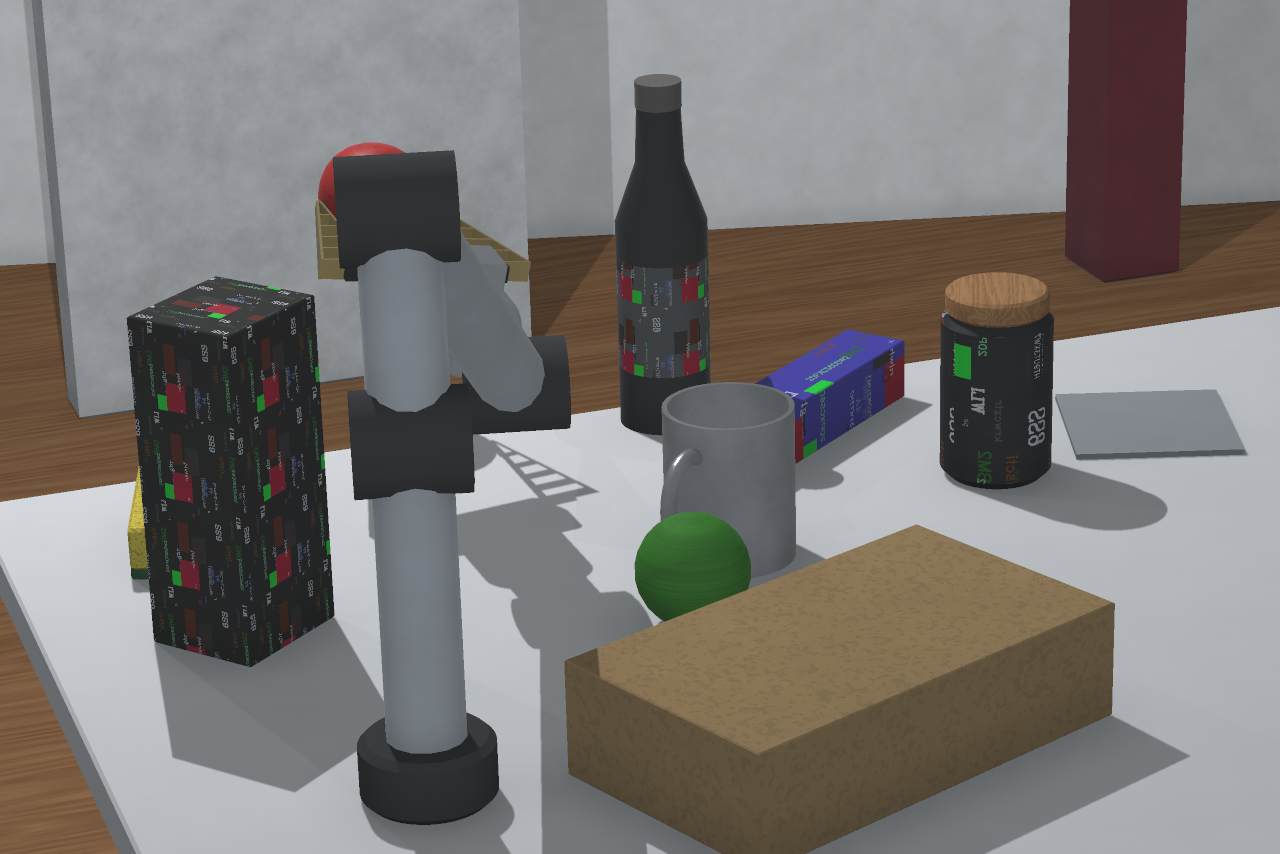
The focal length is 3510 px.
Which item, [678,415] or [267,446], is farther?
[678,415]

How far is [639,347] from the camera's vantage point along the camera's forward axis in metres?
2.27

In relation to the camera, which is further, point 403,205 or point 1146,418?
point 1146,418

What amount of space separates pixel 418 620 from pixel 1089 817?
1.165 feet

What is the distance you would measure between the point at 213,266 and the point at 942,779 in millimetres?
2520

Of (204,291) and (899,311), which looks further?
(899,311)

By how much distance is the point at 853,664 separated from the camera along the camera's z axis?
1804mm

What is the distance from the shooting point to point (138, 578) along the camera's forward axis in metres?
2.09

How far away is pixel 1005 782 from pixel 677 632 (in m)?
0.19

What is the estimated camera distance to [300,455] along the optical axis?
197.9cm

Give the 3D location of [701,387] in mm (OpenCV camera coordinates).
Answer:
(37, -24, 2103)

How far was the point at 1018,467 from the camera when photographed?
2179 mm

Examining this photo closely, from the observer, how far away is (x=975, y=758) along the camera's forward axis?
1.82 m

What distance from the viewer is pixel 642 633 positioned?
184.6 cm

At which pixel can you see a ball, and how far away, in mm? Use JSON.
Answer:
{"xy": [690, 564], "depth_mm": 1970}

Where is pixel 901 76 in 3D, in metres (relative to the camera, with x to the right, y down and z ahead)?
(0.356, -0.477, 4.779)

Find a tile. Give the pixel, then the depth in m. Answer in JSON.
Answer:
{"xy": [1148, 424], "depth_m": 2.274}

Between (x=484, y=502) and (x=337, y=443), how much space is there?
1956 millimetres

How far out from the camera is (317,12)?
414.7cm
